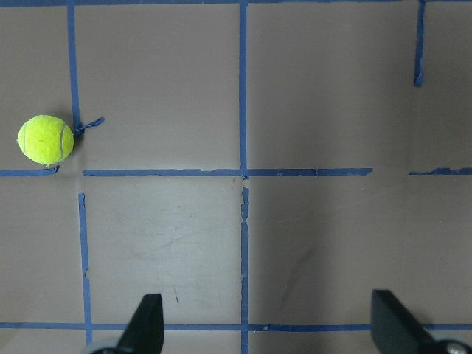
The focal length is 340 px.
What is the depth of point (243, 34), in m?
0.48
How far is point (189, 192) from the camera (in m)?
0.50
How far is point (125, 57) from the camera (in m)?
0.48
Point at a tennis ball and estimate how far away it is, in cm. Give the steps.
Location: (45, 140)
Edge pixels: (35, 160), (56, 118)
Span in pixels = √((56 - 35)² + (160 - 118)²) = 47 px
Actual span ≈ 6.2 cm
Distance = focal length · actual span / span in pixels = 340 · 6.2 / 47 = 44.9 cm
